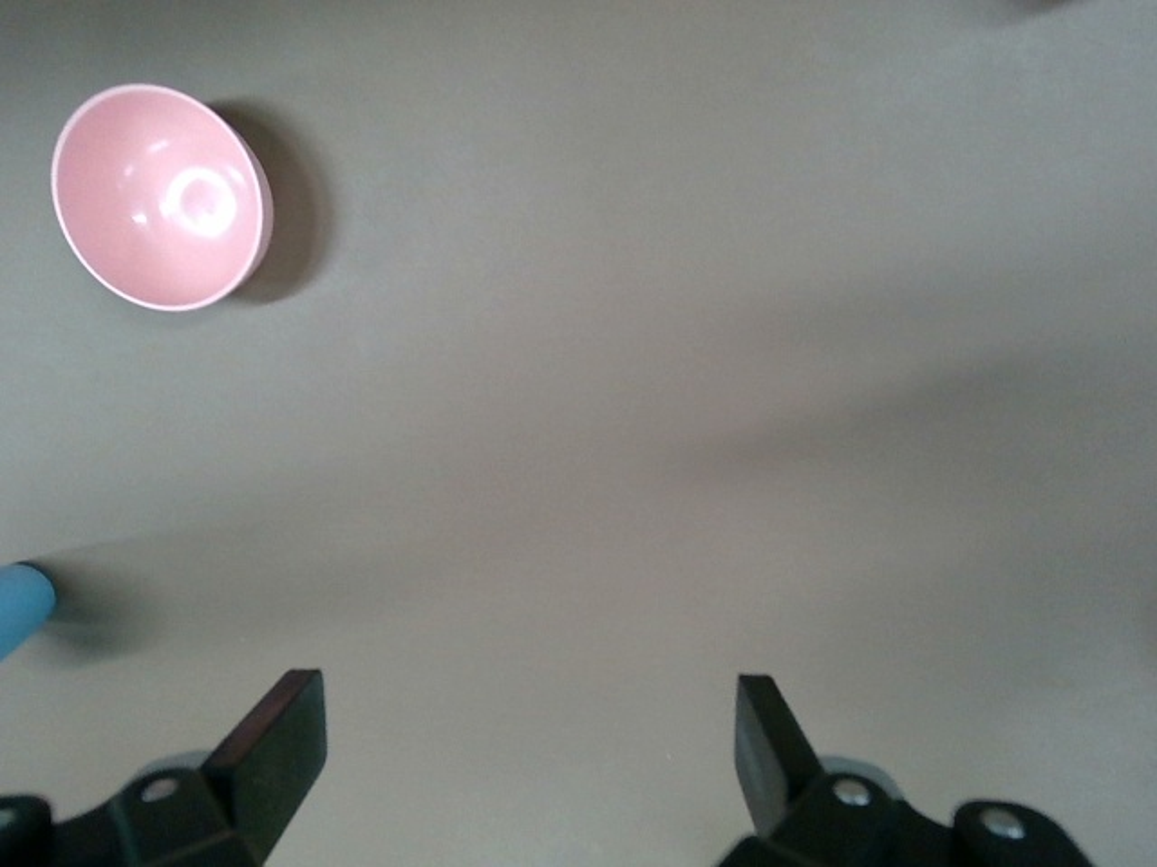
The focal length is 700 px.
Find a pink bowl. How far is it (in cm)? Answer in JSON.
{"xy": [163, 203], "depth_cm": 47.4}
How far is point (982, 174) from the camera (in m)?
0.461
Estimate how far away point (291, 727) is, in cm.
13.3
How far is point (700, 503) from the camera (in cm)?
53.2
